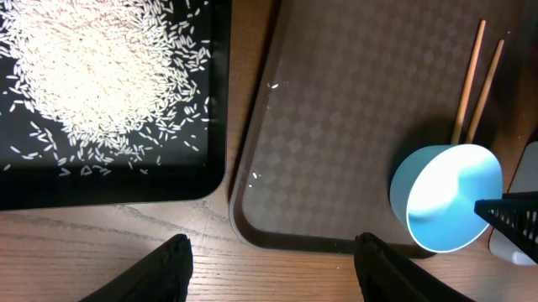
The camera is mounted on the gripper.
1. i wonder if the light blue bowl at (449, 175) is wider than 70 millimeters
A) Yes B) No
A
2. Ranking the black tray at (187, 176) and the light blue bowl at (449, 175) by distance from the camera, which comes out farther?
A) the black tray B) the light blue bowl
B
